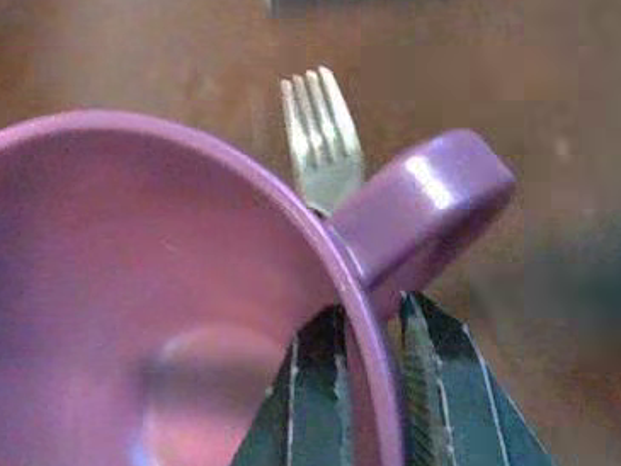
depth of the fork at (x=320, y=143)
(Unit: inches) -> approx. 10.6 inches
From where the camera sits, does pixel (x=545, y=45) lie nearer than pixel (x=393, y=456)? (Y/N) -> N
Need depth of pixel (x=546, y=293) from the camera. (Unit: inches) -> approx. 8.2 inches
distance from camera to pixel (x=157, y=84) (inches)? -> approx. 13.5 inches
the depth at pixel (x=211, y=306) (inches)? -> approx. 5.8 inches
Kindly provide the distance between pixel (x=211, y=306) and the fork at (x=320, y=143). (Unit: inches) -> approx. 5.3 inches
Which is the more faraway one, pixel (x=145, y=210) or pixel (x=543, y=325)? -> pixel (x=543, y=325)
